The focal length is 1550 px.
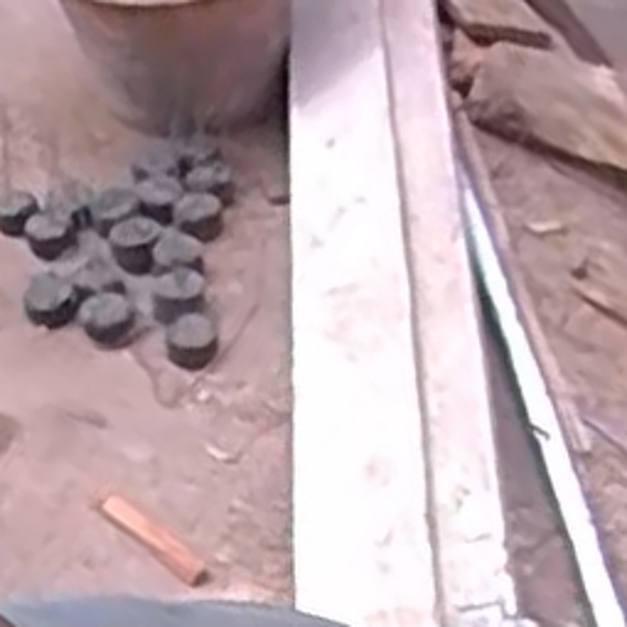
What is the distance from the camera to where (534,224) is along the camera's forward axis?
3.858ft

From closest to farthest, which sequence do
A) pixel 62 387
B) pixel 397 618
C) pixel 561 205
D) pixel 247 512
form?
pixel 397 618, pixel 247 512, pixel 62 387, pixel 561 205

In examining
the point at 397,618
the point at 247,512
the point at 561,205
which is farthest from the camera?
the point at 561,205

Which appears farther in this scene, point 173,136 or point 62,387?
point 173,136

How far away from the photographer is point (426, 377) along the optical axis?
0.95 metres

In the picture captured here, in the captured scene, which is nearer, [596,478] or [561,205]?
[596,478]

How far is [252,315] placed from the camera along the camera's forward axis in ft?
3.62

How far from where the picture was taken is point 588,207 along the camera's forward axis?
1.20 meters

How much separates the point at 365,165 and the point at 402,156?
30 mm

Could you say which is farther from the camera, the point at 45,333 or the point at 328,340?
the point at 45,333

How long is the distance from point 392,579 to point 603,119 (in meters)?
0.50

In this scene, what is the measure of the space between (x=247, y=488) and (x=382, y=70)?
0.40 meters

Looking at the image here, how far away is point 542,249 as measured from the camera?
45.53 inches

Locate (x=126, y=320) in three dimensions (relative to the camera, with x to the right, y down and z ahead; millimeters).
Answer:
(-131, 6, 1102)

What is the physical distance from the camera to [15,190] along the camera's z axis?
121.0cm

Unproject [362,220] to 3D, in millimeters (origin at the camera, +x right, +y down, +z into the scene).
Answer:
(34, -64, 1090)

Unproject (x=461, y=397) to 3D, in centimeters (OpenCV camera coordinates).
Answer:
(9.0, 5.1, 94.0)

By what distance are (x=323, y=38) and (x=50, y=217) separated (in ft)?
0.87

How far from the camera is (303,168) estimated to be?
1.16 meters

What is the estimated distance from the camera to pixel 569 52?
1.28 metres

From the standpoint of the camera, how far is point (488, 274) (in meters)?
1.10

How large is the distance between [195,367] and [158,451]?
7.7 centimetres

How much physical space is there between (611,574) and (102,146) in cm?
55.8
